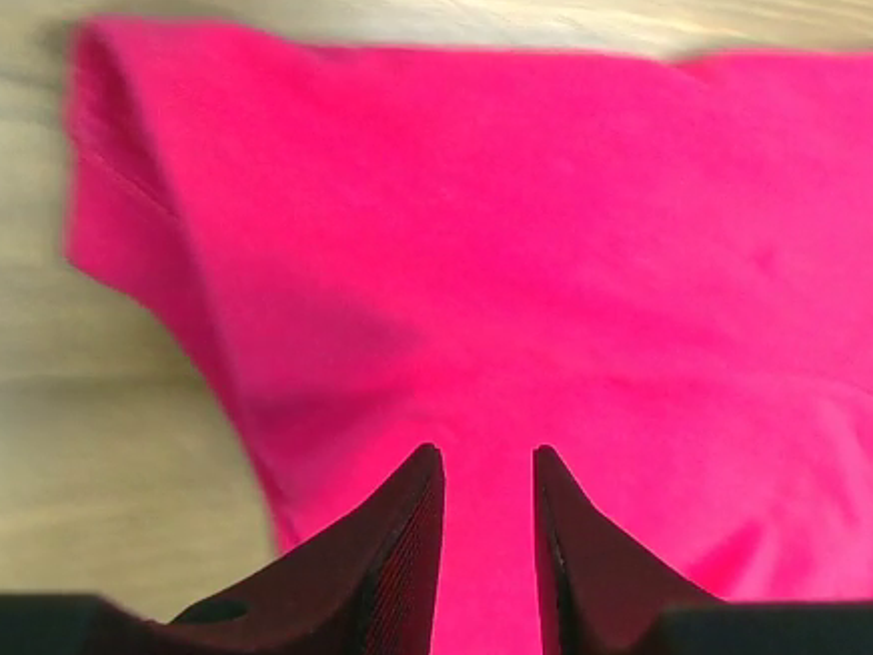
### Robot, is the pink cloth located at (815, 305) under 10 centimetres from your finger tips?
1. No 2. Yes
1

